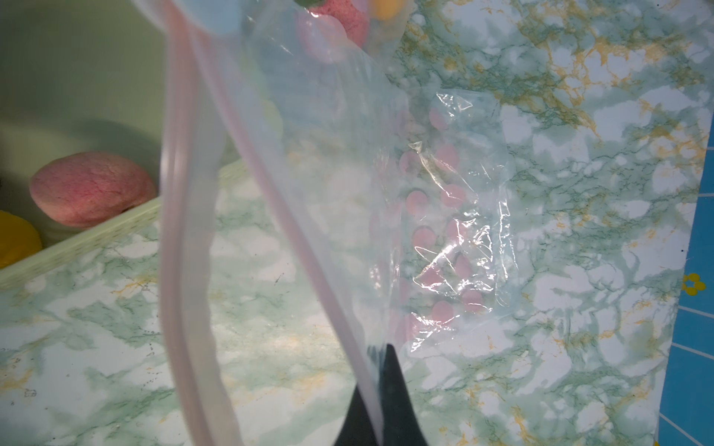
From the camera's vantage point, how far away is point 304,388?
0.878 feet

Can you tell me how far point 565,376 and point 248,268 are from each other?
1.367ft

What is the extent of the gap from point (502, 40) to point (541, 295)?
11.74 inches

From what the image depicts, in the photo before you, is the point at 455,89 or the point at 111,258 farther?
the point at 455,89

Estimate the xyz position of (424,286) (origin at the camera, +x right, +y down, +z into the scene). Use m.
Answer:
(0.062, 0.074, 0.290)

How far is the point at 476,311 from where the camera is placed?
11.95 inches

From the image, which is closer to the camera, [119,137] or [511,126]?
[119,137]

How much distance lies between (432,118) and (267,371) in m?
0.312

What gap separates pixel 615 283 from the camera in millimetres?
343

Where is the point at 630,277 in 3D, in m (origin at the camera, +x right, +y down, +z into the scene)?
(0.360, 0.078, 0.347)

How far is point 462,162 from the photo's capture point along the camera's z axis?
0.961 ft

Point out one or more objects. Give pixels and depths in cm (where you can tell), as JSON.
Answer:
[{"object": "clear bag", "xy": [347, 154]}, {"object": "bench", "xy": [579, 115], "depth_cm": 32.3}]

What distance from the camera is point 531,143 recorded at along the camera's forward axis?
31.0 cm

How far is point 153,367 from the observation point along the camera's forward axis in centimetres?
23.9

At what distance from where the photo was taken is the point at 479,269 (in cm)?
30.2

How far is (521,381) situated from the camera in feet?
1.046

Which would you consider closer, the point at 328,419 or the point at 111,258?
the point at 111,258

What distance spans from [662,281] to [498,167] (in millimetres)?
309
